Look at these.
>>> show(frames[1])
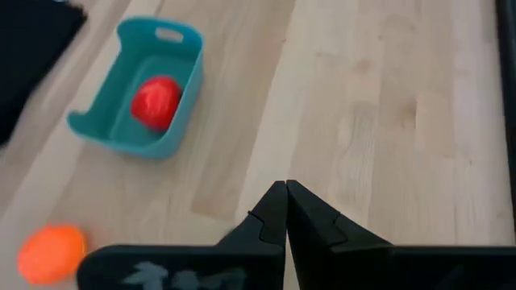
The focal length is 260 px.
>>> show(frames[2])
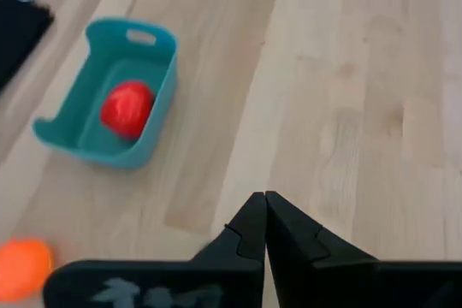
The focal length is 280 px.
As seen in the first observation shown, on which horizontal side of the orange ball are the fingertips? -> right
